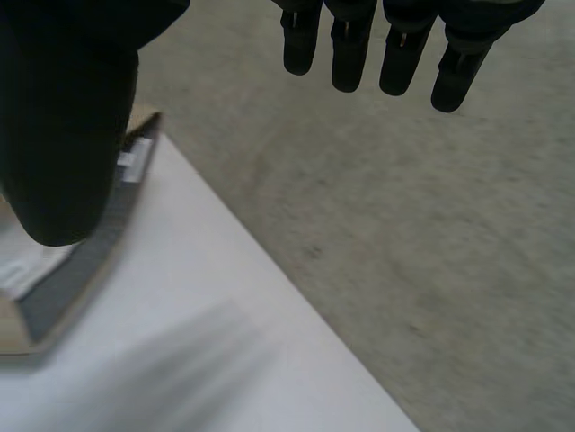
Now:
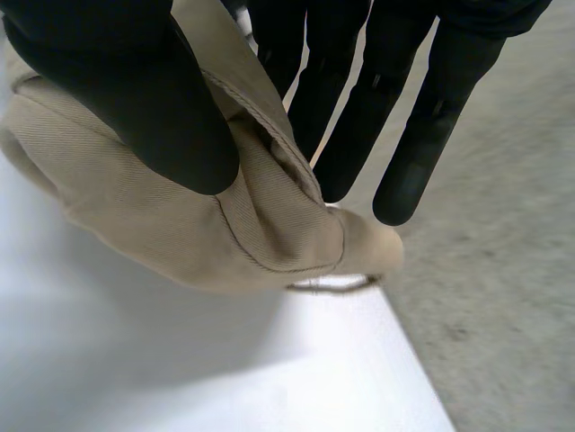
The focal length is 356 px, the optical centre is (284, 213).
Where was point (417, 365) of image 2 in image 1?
[291, 287]
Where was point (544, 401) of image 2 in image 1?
[378, 281]
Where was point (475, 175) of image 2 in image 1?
[299, 120]
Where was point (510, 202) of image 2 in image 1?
[327, 136]
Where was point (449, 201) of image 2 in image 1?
[285, 146]
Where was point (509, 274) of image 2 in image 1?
[338, 194]
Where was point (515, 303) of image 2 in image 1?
[347, 216]
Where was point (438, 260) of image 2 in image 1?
[288, 198]
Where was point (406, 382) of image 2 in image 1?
[277, 302]
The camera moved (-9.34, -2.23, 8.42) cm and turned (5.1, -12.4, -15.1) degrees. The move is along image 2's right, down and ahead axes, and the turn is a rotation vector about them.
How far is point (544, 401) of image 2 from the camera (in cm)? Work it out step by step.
Match in image 1: (378, 281)
Lens distortion: small
Without the rotation = (378, 281) rotated by (-5.1, 12.4, 15.1) degrees = (441, 357)
Parallax in x = 441 - 544 = -103 px
Pixels from centre = 441 - 284 = 157 px
Depth = (focal length * move right - pixels from centre * move ahead) / parallax = (356 * (-9.34) - 157 * 8.42) / (-103) = (-3325.04 - 1321.94) / (-103) = -4646.98 / (-103) = 45.1 cm
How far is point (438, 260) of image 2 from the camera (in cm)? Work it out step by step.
Match in image 1: (288, 198)
Lens distortion: small
Without the rotation = (288, 198) rotated by (-5.1, 12.4, 15.1) degrees = (365, 241)
Parallax in x = 365 - 438 = -73 px
Pixels from centre = 365 - 284 = 81 px
Depth = (focal length * move right - pixels from centre * move ahead) / parallax = (356 * (-9.34) - 81 * 8.42) / (-73) = (-3325.04 - 682.02) / (-73) = -4007.06 / (-73) = 54.9 cm
